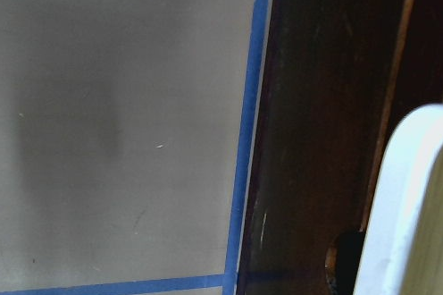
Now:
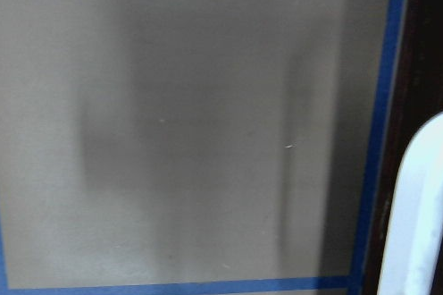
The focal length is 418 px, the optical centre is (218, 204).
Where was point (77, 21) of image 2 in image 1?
out of view
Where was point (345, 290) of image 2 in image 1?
[220, 288]
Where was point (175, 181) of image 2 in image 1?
[37, 180]
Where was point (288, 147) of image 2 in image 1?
[160, 147]
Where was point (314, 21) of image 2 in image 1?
[182, 23]
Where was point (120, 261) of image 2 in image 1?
out of view
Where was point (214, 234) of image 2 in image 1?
[83, 236]
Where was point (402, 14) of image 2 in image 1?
[266, 24]
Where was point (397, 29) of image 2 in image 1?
[261, 37]
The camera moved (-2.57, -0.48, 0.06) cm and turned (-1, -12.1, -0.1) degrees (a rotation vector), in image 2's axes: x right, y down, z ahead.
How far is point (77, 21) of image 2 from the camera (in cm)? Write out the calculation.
In image 1: out of view, so can't triangulate
Depth by eye: about 22.6 cm
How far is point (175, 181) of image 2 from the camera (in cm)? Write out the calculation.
In image 1: (37, 180)
Lens distortion: small
With the camera's turn undone = (37, 180) rotated by (1, 12.1, 0.1) degrees = (134, 174)
Parallax in x = 134 - 175 = -41 px
Pixels from centre = 134 - 218 = -84 px
Depth = (focal length * move right - pixels from centre * move ahead) / parallax = (418 * (-2.57) - (-84) * 0.06) / (-41) = (-1074.26 - (-5.04)) / (-41) = -1069.22 / (-41) = 26.1 cm
